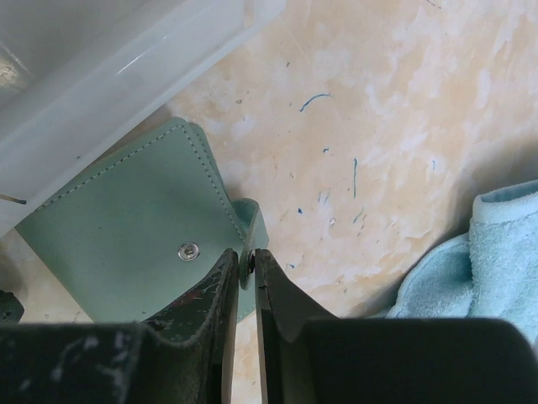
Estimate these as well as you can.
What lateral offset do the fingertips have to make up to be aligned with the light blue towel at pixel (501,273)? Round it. 18cm right
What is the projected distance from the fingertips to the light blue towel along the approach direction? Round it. 5cm
